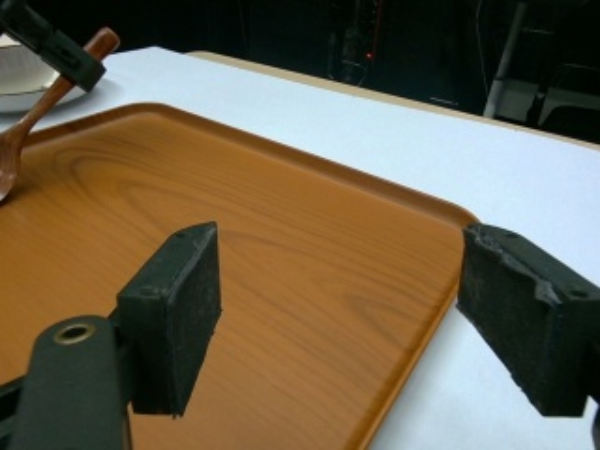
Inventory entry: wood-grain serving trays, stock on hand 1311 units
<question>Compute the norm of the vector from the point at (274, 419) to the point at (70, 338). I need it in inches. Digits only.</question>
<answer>4.8</answer>
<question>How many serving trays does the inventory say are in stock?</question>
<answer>1311 units</answer>
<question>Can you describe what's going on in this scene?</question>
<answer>A brown wood-grain tray sits on a white table, with two dark gripper fingers in the foreground. At the left, another dark gripper holds a wooden utensil near a pale dish. The background beyond the table is mostly dark.</answer>
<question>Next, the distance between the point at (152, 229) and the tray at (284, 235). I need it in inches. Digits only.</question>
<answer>3.4</answer>
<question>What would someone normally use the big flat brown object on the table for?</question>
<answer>Carrying or serving food and drinks</answer>
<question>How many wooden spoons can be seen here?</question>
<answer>One</answer>
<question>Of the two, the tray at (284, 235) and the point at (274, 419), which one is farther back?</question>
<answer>tray at (284, 235)</answer>
